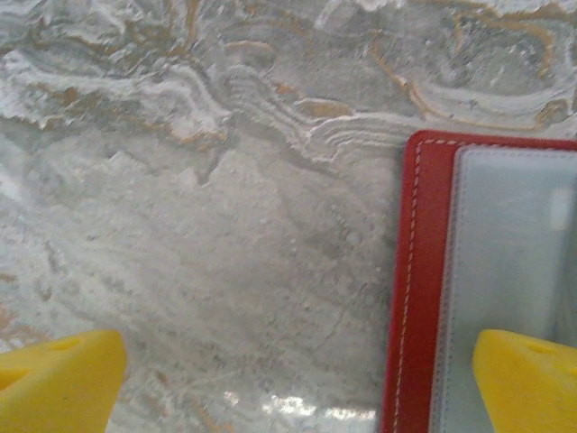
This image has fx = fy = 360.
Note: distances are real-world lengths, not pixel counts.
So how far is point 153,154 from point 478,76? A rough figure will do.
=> Approximately 10 cm.
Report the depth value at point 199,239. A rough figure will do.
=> The camera is 11 cm from point 199,239.
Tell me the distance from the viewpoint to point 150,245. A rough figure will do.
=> Roughly 11 cm from the viewpoint.
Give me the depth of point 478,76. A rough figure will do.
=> It's roughly 10 cm from the lens.
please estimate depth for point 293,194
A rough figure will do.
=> That's 11 cm.
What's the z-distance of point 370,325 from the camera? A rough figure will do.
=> I'd say 11 cm.
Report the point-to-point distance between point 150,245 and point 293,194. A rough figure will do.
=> Just about 5 cm.
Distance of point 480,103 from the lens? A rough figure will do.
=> Roughly 10 cm.
